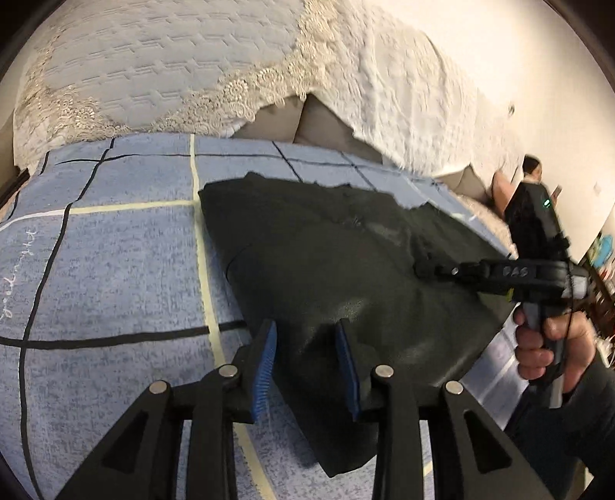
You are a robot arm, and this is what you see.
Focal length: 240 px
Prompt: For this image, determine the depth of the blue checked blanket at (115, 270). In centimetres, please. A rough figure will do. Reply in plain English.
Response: It's about 15 centimeters away.

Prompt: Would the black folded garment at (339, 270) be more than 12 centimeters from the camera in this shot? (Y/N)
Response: Y

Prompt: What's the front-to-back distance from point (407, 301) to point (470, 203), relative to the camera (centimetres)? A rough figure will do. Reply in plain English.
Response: 64 centimeters behind.

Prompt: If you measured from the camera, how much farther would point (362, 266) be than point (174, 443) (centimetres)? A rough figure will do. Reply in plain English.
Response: Roughly 12 centimeters.

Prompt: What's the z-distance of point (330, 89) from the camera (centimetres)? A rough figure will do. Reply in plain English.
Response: Approximately 46 centimeters.

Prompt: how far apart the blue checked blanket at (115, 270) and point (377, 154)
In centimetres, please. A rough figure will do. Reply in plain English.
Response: ~61 centimeters

